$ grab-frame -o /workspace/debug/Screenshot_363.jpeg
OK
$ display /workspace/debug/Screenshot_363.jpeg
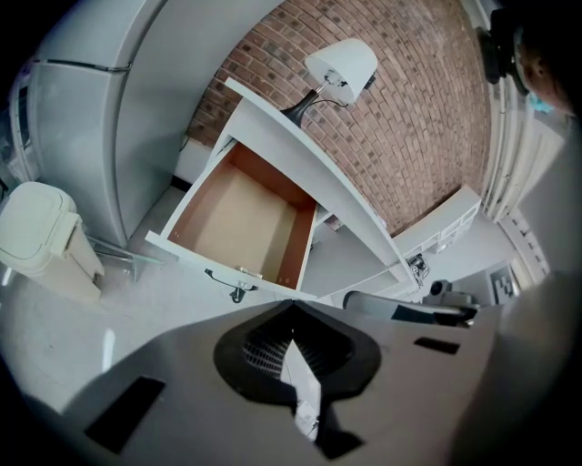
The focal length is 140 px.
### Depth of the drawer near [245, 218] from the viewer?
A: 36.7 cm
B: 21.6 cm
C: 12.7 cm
A

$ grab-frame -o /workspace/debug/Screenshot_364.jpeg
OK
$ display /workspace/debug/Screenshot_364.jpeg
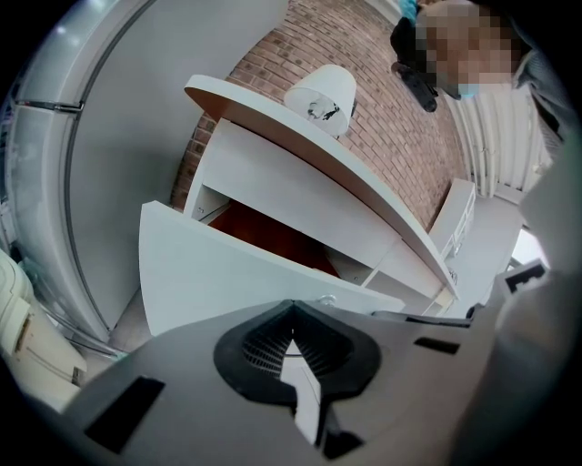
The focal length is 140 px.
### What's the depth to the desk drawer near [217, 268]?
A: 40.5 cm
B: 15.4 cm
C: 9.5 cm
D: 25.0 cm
C

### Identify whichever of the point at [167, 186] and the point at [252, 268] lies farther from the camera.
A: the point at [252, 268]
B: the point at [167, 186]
B

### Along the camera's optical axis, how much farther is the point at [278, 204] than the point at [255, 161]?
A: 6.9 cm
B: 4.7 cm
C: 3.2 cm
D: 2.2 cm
D

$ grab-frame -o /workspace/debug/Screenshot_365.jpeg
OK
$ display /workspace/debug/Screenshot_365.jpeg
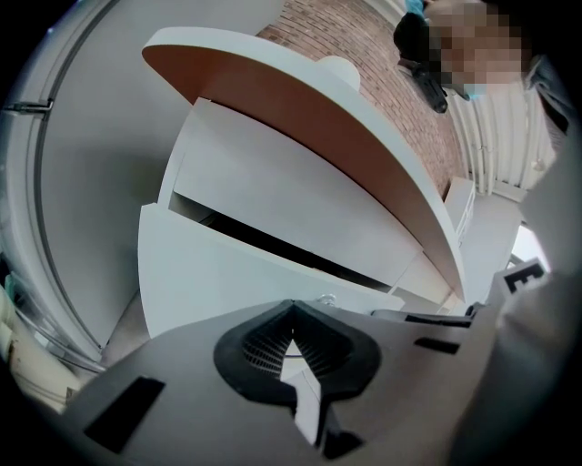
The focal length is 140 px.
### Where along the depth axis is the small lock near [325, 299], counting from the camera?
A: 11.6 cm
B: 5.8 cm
A

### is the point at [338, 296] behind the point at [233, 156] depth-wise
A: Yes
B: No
A

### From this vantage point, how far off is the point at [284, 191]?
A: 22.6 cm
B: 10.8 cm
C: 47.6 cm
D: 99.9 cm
B

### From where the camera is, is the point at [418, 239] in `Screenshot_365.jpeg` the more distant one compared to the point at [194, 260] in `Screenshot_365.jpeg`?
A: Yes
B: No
A

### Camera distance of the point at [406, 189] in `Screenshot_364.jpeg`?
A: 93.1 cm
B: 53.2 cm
A

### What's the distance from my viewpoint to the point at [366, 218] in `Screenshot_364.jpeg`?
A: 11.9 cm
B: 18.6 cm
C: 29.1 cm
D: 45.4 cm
B

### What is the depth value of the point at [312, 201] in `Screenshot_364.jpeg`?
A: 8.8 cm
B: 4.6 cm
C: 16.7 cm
C

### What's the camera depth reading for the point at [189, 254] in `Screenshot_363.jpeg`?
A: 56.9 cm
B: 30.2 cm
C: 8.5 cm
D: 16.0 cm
D

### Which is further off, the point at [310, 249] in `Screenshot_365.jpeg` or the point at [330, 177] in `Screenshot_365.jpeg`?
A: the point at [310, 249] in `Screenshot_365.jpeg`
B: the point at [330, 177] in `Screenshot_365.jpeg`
A

